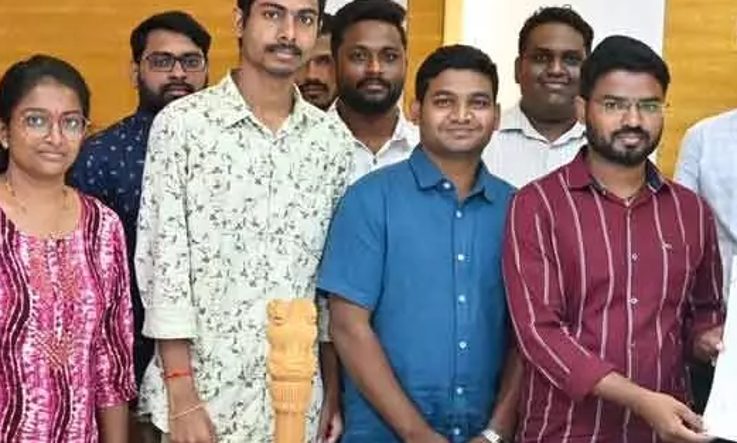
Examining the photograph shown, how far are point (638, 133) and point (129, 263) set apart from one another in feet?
3.40

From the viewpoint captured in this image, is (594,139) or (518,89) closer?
(594,139)

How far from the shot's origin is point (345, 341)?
2.60 m

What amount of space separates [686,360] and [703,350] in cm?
6

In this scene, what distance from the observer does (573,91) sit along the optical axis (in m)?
3.32

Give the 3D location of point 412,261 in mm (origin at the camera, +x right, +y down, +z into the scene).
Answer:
(81, 73, 2587)

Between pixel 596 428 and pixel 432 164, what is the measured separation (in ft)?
1.87

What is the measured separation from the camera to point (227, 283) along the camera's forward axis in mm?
2570

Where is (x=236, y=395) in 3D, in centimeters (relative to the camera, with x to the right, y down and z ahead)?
(-25, 33, 259)

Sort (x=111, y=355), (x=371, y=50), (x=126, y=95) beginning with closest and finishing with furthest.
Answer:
(x=111, y=355)
(x=371, y=50)
(x=126, y=95)

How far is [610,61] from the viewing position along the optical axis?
252cm

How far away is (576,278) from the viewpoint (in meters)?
2.48

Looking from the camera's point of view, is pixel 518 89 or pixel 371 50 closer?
pixel 371 50

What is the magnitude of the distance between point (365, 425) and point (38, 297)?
697mm

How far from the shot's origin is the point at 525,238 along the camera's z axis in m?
2.50

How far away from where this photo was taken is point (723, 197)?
3125mm

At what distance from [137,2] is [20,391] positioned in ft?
9.35

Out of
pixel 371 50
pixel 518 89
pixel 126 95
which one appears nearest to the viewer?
pixel 371 50

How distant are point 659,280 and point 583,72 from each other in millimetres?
412

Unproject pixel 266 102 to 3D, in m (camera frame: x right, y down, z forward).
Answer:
(-0.20, -0.23, 2.63)

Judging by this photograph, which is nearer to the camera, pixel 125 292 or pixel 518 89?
pixel 125 292

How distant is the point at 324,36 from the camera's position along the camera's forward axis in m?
3.72

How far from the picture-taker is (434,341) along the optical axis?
8.51 ft
